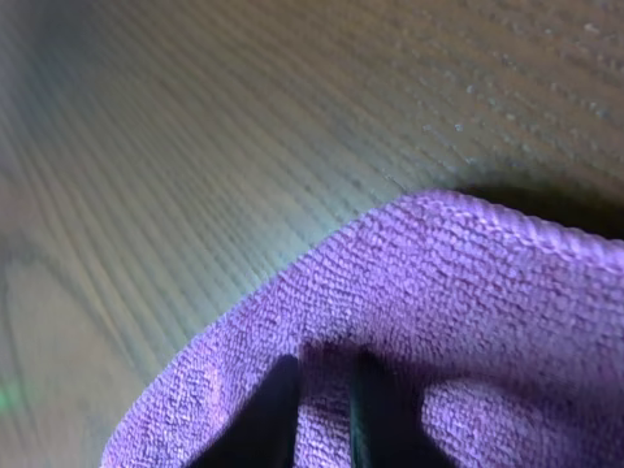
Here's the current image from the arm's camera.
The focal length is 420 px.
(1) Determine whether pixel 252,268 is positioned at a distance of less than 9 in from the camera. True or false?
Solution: True
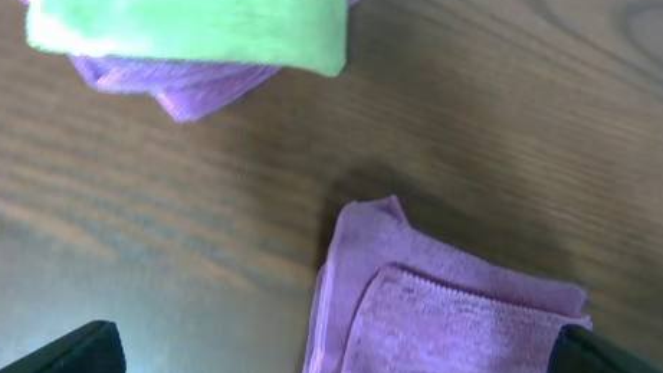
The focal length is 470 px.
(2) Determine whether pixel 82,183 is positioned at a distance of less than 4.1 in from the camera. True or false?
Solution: False
